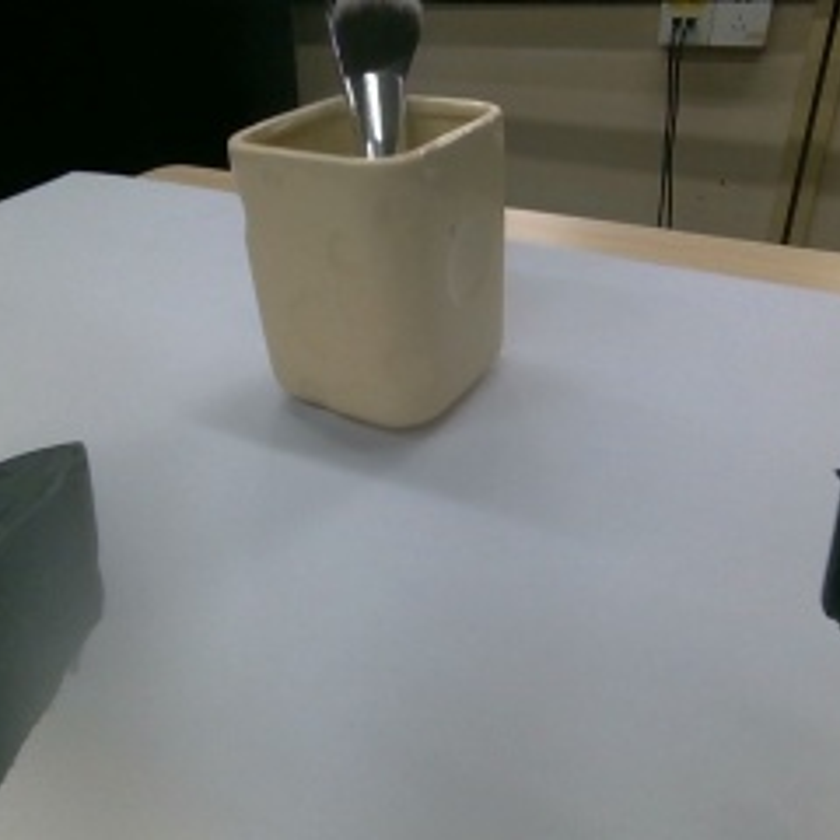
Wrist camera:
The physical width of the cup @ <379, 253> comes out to 9.6 cm.
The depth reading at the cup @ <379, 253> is 25.1 cm.
